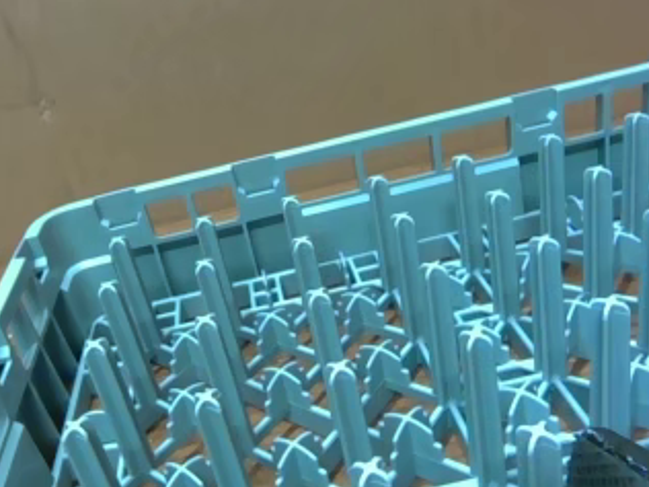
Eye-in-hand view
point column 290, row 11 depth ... 55.0 cm
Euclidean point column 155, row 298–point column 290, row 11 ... 26.6 cm
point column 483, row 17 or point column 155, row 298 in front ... point column 155, row 298
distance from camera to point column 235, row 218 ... 45.0 cm
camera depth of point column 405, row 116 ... 60.8 cm
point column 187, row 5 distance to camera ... 53.5 cm
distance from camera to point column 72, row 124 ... 56.5 cm
